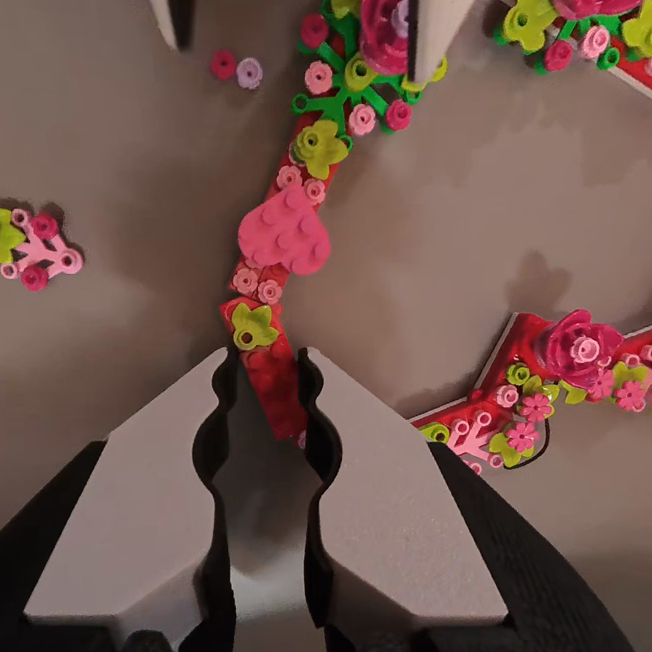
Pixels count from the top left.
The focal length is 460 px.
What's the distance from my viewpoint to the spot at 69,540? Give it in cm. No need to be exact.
It's roughly 7 centimeters from the lens.

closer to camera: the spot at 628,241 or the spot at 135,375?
That would be the spot at 135,375.

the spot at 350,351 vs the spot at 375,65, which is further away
The spot at 350,351 is the farther one.

